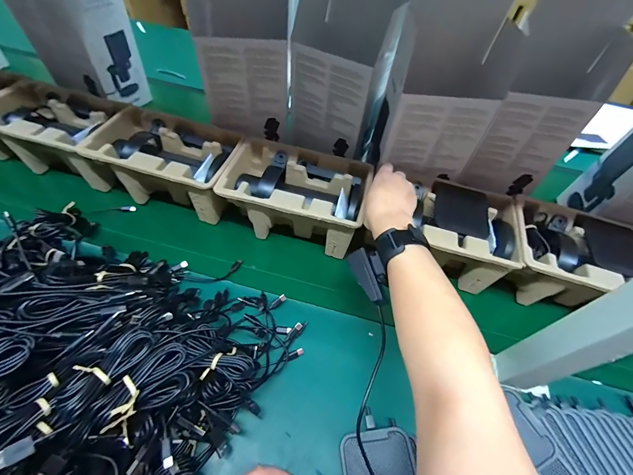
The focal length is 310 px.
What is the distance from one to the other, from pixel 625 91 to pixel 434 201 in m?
1.950

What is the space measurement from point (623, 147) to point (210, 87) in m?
0.725

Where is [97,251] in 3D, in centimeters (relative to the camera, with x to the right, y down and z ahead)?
(-33.7, 2.2, 46.8)

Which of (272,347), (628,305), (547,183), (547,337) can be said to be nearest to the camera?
(628,305)

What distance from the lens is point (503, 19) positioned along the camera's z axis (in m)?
0.449

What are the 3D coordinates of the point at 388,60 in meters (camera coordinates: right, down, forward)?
(0.116, -0.286, 0.492)

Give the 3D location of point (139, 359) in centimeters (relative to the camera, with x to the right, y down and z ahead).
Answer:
(-17.4, 12.0, 30.0)

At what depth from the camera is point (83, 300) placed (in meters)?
0.312

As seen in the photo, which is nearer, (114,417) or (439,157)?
(114,417)

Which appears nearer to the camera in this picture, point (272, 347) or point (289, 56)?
point (272, 347)

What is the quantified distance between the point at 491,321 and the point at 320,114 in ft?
1.567

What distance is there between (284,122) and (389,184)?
0.981 ft

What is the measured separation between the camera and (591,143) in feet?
2.436

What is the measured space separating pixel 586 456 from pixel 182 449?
0.444 metres

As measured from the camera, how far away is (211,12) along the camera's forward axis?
535 millimetres

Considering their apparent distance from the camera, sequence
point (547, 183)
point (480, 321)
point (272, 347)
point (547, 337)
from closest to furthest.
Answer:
1. point (547, 337)
2. point (272, 347)
3. point (480, 321)
4. point (547, 183)

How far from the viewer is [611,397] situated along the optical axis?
0.406 metres

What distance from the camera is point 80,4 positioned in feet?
1.801

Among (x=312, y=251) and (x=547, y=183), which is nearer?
(x=312, y=251)

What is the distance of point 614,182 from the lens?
0.521 meters

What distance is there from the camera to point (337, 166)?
1.708 ft

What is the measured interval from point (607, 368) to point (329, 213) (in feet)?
1.941

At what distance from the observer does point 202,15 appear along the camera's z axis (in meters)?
0.531
